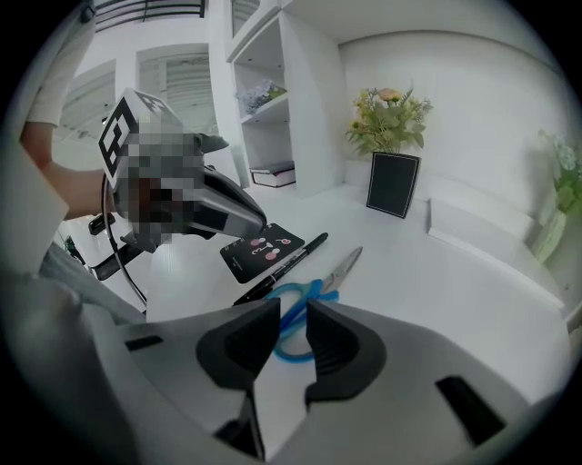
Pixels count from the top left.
Q: distance from camera to the small black card at column 261, row 252? Round it.
A: about 18 cm
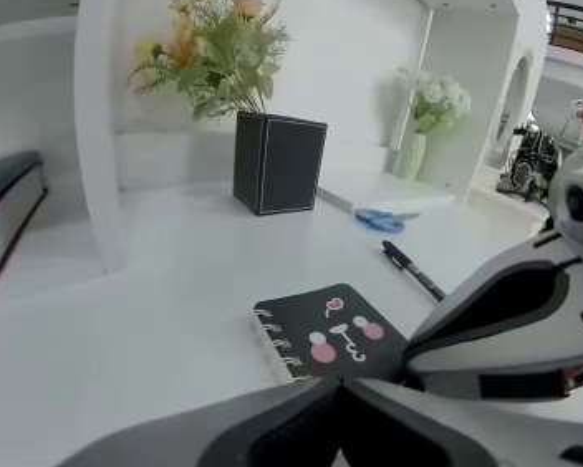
Q: distance from camera to the point at column 385, row 346? Round it.
A: about 14 cm
